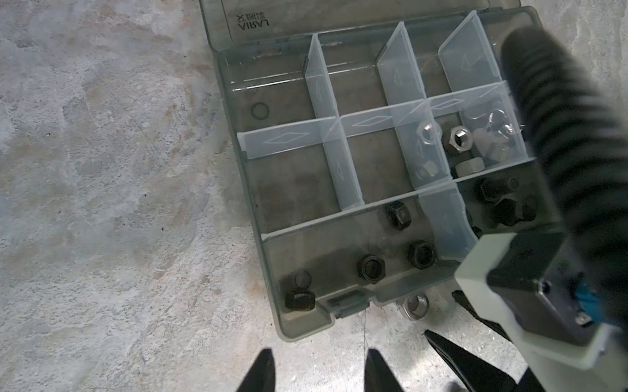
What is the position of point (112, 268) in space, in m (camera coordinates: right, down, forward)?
(-0.151, 0.051, 0.228)

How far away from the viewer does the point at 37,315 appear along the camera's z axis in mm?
215

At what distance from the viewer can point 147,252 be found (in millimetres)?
233

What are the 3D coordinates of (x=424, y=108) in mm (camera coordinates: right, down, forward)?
(86, -64, 230)

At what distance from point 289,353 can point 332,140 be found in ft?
0.528

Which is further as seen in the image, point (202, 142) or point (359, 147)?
point (359, 147)

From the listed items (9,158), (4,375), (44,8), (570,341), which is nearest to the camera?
(570,341)

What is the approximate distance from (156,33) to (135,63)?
0.102 ft

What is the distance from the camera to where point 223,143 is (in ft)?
0.839

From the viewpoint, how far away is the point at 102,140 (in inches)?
9.47

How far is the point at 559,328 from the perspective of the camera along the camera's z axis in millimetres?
111

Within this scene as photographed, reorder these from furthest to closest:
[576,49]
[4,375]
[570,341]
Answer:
[576,49]
[4,375]
[570,341]

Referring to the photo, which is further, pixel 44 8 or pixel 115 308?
pixel 44 8

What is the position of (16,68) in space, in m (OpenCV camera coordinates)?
(-0.235, -0.095, 0.238)

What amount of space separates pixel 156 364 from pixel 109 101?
19.7 centimetres

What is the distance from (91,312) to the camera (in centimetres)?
22.1

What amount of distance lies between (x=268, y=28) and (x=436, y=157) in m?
0.173

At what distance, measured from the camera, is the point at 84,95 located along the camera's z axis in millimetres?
243

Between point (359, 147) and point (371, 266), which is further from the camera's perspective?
point (359, 147)

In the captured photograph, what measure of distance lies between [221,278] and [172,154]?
0.339ft

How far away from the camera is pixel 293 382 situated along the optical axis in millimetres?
235

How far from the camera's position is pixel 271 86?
0.268 m

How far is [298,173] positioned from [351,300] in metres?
0.107
